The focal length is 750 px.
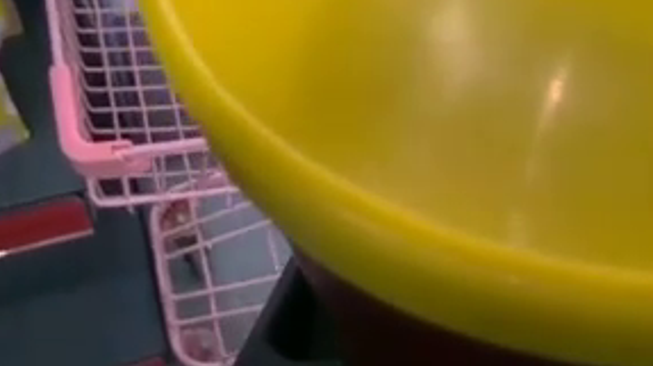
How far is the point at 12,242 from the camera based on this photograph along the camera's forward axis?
29.08 inches

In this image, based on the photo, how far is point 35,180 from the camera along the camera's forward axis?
735mm

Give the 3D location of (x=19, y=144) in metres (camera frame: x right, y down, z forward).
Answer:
(-0.279, -0.036, 0.749)

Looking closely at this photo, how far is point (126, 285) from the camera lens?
1.11 metres

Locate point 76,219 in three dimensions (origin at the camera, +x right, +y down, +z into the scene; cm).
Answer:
(-22.7, 3.4, 74.3)

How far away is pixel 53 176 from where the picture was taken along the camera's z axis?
0.74 meters

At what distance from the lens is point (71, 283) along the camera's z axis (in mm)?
1108

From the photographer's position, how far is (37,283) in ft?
3.63

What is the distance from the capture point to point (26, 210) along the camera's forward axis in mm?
725

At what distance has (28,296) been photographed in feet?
3.61

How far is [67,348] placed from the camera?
3.521 feet
